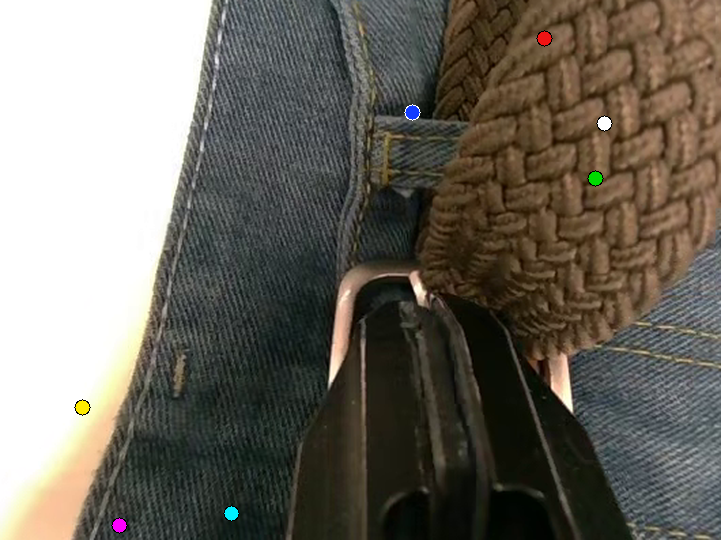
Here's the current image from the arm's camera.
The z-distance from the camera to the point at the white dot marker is 0.060 m.
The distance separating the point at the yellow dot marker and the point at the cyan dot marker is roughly 0.034 m.
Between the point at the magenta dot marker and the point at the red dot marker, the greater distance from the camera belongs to the point at the magenta dot marker.
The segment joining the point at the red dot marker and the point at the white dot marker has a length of 0.012 m.
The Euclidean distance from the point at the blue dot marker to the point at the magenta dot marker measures 0.088 m.
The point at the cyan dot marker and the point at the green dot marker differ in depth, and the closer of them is the point at the green dot marker.
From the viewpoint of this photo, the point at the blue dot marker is 0.101 m away.
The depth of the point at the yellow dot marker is 0.097 m.
